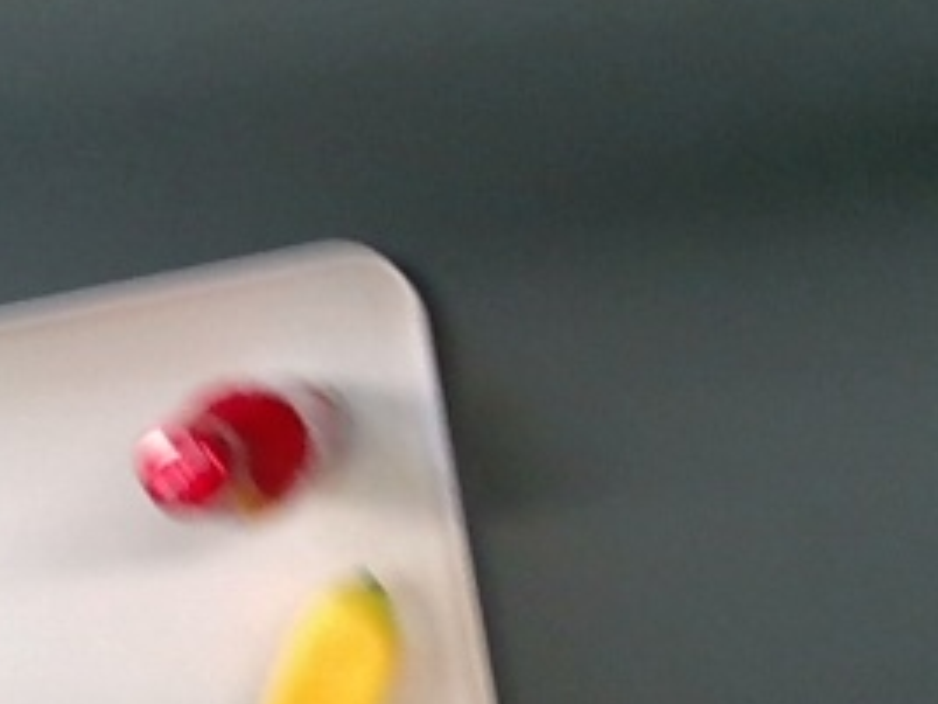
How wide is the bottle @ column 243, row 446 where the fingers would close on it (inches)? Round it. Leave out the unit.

2

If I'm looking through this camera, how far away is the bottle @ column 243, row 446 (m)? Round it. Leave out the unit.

0.51

